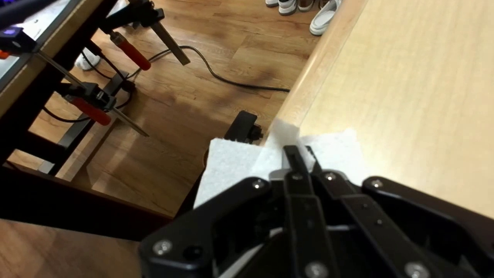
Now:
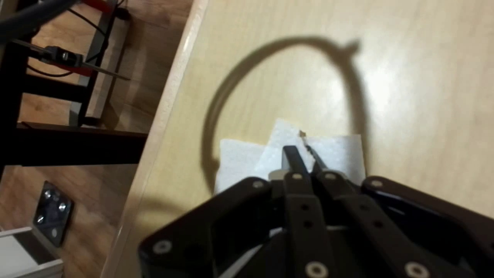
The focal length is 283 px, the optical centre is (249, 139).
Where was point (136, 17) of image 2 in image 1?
[141, 92]
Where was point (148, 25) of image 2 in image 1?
[151, 100]
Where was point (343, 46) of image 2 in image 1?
out of view
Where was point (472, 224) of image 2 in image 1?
on the gripper
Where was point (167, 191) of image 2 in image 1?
hidden
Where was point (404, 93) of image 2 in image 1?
out of view
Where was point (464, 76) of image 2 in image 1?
out of view
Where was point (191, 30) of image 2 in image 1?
[310, 66]
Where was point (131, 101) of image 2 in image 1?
[111, 170]
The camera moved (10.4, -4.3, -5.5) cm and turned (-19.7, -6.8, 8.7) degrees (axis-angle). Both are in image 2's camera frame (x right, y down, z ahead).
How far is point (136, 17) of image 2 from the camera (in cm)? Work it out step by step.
Same point in image 1: (141, 92)
Lens distortion: small
With the camera's turn undone = (141, 92) rotated by (19.7, 6.8, -8.7) degrees = (154, 3)
Shift in x = 154 − 136 = 18 px
Pixels from centre = 154 − 249 = -95 px
Depth = (focal length × move right − pixels from centre × move ahead) / shift = (283 × 10.4 − (-95) × (-5.5)) / 18 = (2943.2 − 522.5) / 18 = 2420.7 / 18 = 134.5 cm
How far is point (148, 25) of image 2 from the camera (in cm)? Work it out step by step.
Same point in image 1: (151, 100)
Lens distortion: small
With the camera's turn undone = (151, 100) rotated by (19.7, 6.8, -8.7) degrees = (167, 10)
Shift in x = 167 − 148 = 19 px
Pixels from centre = 167 − 249 = -82 px
Depth = (focal length × move right − pixels from centre × move ahead) / shift = (283 × 10.4 − (-82) × (-5.5)) / 19 = (2943.2 − 451) / 19 = 2492.2 / 19 = 131.2 cm
